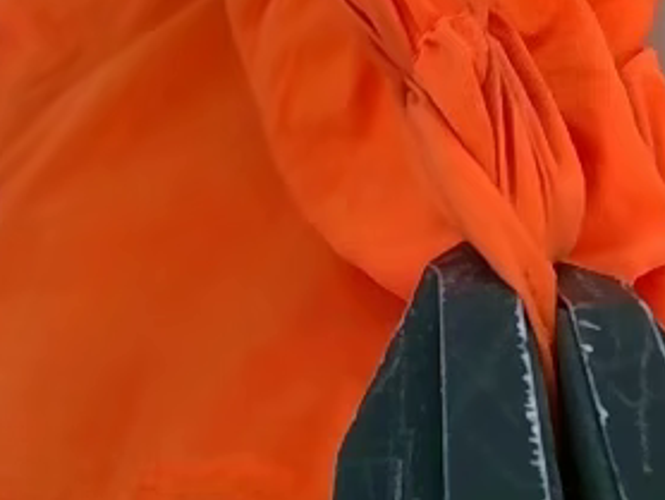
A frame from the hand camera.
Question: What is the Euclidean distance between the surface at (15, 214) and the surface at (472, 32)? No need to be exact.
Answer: 173 mm.

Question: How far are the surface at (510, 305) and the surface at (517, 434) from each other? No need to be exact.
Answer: 14 mm.

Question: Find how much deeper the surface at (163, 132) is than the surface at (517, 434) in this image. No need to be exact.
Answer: 175 mm.

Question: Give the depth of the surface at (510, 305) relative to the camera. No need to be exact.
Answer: 75 mm.

